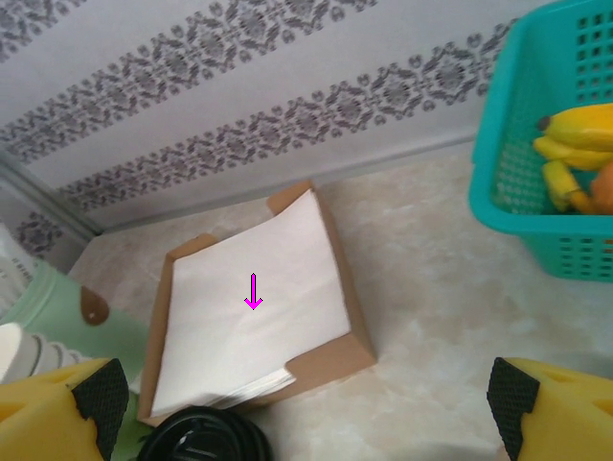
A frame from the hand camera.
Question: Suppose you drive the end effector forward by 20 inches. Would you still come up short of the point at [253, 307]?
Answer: no

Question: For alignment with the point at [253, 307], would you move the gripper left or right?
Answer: My answer: left.

